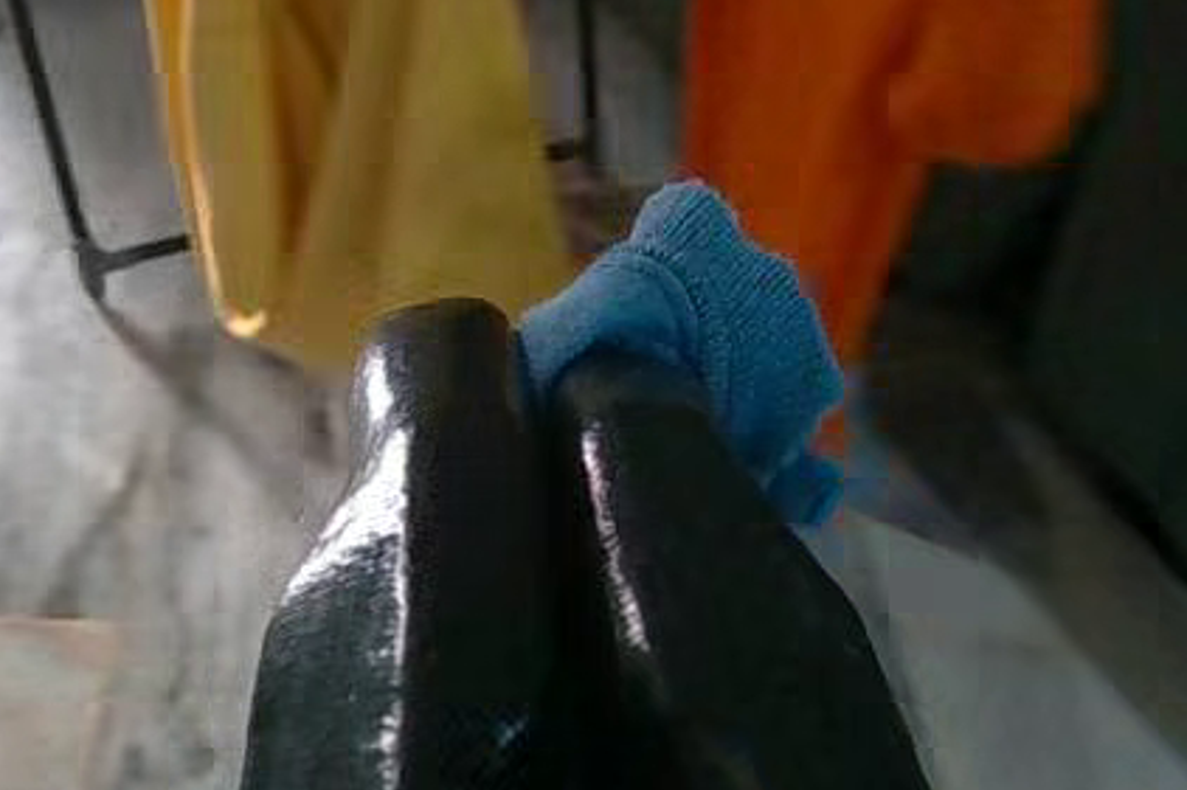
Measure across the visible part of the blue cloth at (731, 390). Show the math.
True span ≈ 2.8 cm
Endpoints: (596, 260), (837, 492)
Span in the image = sqrt((837 - 596)^2 + (492 - 260)^2) = 335 px
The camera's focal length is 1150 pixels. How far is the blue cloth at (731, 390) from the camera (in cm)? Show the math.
Depth = focal length * true span / span in the image = 1150 * 2.8 / 335 = 9.6 cm
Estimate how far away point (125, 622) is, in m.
0.865
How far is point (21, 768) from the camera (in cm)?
79.6
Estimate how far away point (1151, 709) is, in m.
0.840
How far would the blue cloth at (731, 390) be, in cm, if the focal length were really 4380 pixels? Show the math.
Depth = focal length * true span / span in the image = 4380 * 2.8 / 335 = 36.6 cm
